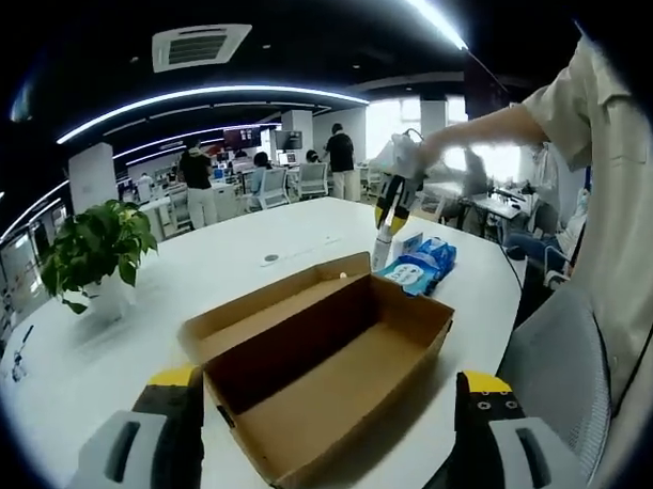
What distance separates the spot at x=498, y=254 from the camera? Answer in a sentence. The z-distance from the camera to the spot at x=498, y=254 is 61.4 cm.
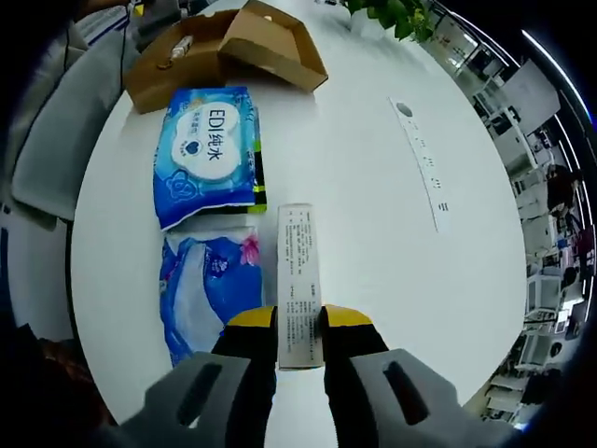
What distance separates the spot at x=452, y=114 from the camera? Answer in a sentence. The z-distance from the camera to the spot at x=452, y=114 is 38.0 cm.
